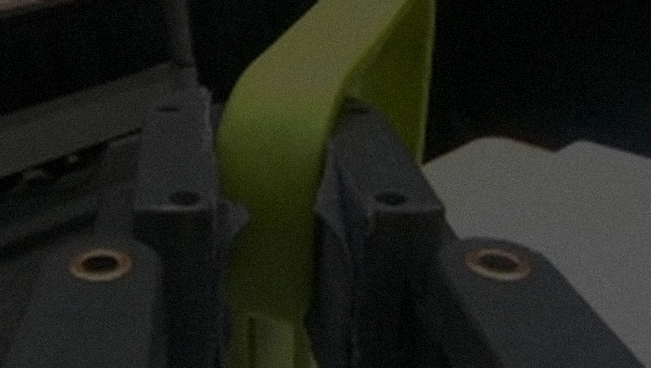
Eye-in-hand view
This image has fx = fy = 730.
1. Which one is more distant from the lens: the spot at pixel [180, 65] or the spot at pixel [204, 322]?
the spot at pixel [180, 65]
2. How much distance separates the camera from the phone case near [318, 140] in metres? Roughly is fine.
0.1 m
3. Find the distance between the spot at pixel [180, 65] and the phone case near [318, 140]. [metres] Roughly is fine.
1.9 m
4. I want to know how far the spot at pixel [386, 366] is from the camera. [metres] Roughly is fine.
0.1 m
